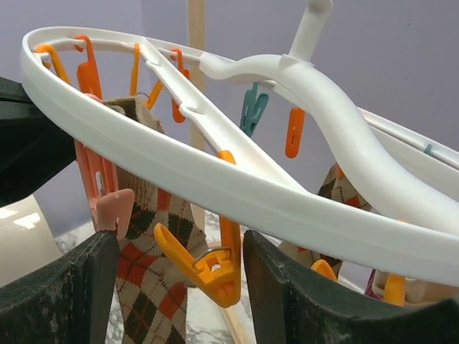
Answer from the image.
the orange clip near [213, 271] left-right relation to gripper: Right
